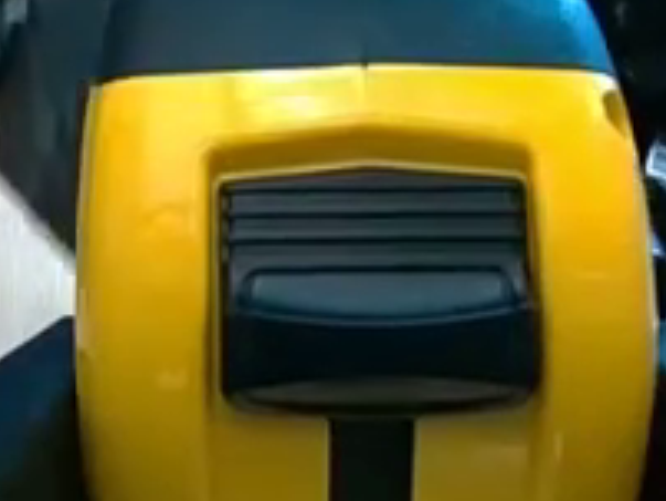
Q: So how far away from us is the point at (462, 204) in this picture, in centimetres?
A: approx. 7.9 centimetres
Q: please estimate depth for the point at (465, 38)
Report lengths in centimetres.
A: approx. 8.2 centimetres
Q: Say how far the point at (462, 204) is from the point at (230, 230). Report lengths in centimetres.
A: approx. 1.7 centimetres
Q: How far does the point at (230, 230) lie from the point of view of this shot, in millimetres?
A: approx. 76 millimetres
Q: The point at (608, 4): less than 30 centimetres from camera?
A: yes
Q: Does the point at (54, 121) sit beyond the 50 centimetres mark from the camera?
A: no
